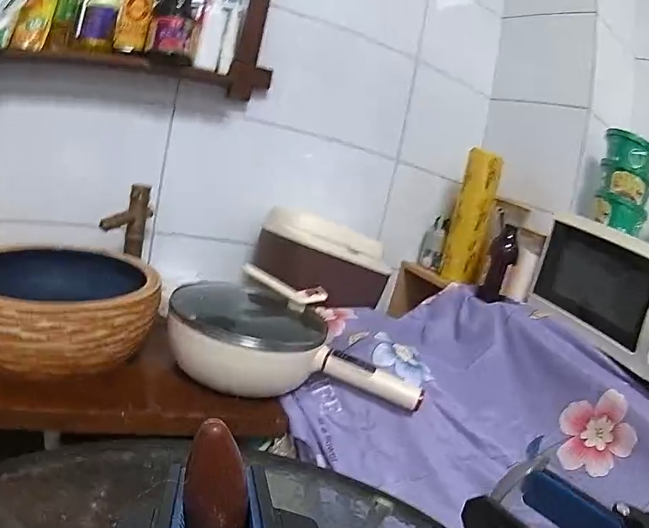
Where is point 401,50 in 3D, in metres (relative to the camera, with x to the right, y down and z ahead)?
(0.232, -0.584, 1.159)

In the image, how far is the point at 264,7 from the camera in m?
0.953

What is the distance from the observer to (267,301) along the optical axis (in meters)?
0.860

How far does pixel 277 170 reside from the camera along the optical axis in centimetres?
110.6

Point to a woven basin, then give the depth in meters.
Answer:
(53,311), 0.553 meters

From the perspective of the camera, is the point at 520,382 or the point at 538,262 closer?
the point at 520,382

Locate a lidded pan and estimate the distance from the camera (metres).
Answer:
(247, 342), 0.686 metres

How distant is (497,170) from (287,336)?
2.517 feet

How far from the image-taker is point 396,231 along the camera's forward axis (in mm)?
1303

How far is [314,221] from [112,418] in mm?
559

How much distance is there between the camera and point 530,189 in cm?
117.6

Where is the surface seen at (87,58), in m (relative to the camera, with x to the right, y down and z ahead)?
(-0.433, -0.433, 0.769)

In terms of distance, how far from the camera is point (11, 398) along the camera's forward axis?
537 mm

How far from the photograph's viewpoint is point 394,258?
1324 millimetres

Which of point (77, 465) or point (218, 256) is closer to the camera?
point (77, 465)

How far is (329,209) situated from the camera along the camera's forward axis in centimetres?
119.6

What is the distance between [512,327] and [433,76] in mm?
713

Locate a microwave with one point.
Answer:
[627,295]

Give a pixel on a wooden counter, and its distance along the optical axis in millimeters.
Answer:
[69,397], 592 millimeters

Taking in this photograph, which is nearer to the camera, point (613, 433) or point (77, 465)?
point (77, 465)

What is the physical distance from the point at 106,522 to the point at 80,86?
86.3 cm
